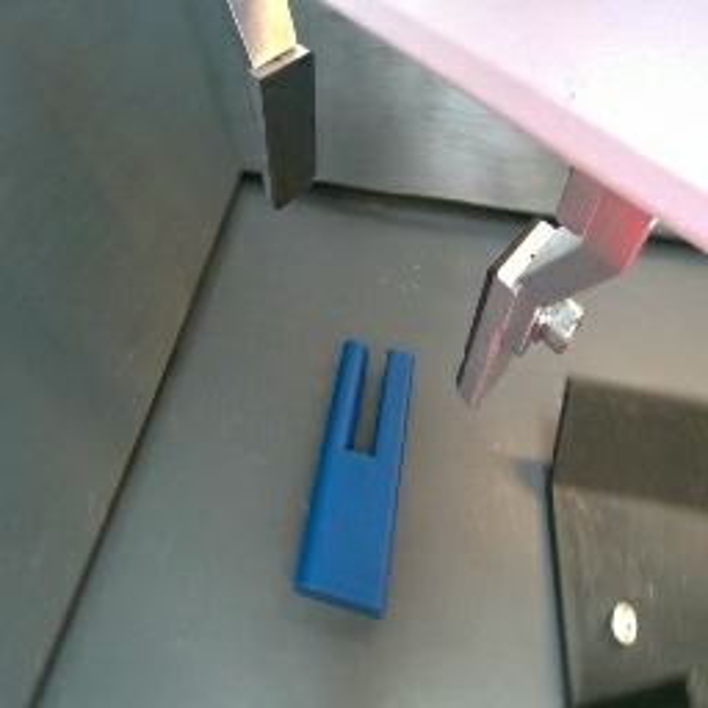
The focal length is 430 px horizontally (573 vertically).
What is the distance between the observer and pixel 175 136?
27.1 centimetres

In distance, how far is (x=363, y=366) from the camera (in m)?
0.232

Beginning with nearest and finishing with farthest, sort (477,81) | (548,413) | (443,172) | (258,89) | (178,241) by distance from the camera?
(477,81)
(258,89)
(548,413)
(178,241)
(443,172)

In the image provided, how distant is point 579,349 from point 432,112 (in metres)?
0.149

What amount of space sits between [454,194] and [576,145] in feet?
0.791

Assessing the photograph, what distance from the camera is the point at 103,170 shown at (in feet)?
0.755

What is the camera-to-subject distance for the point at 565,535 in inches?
7.78

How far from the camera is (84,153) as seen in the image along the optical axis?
224mm

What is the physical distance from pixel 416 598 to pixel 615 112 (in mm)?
168

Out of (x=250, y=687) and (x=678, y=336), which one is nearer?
(x=250, y=687)

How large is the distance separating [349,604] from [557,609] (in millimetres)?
92

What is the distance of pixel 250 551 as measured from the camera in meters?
0.200

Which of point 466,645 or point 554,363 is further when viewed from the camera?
point 554,363

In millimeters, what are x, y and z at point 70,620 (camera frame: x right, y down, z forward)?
(-119, 86, 185)

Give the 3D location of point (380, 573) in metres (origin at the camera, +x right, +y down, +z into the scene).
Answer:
(0.014, 0.068, 0.181)

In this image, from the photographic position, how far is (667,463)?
200mm

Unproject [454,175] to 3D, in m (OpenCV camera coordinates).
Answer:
(0.074, -0.093, 0.295)

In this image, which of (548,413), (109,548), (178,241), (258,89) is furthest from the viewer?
(178,241)

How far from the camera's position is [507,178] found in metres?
0.291

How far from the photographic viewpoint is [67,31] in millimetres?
230

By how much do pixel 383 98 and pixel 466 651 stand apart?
0.253 meters

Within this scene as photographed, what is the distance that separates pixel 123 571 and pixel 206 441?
58 millimetres

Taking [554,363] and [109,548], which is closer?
[109,548]
